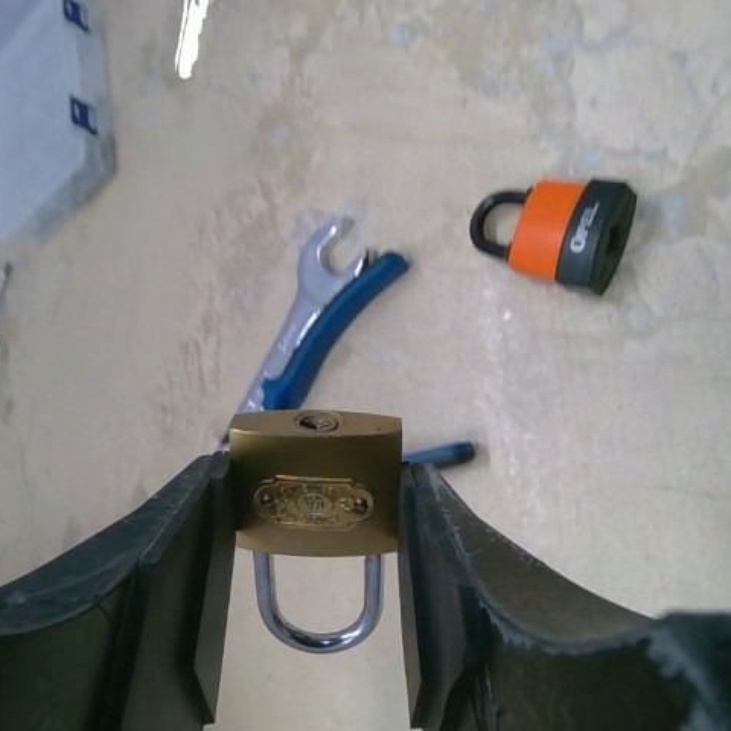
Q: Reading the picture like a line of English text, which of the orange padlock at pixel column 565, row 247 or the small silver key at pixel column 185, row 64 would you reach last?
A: The orange padlock
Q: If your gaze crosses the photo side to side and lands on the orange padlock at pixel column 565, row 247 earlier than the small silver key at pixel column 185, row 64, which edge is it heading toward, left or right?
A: Left
